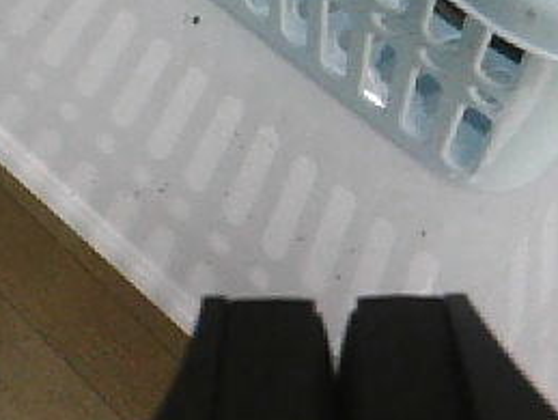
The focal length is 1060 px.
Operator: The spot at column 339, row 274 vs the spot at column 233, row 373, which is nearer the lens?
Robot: The spot at column 233, row 373
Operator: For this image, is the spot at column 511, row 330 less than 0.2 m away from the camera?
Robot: No
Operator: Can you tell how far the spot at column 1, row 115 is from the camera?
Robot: 0.408 m
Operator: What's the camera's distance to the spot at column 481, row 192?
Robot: 0.405 m
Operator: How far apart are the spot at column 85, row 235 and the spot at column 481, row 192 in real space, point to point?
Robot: 0.149 m
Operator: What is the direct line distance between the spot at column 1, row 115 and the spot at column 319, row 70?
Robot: 0.123 m
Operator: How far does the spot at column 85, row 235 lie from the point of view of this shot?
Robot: 0.393 m
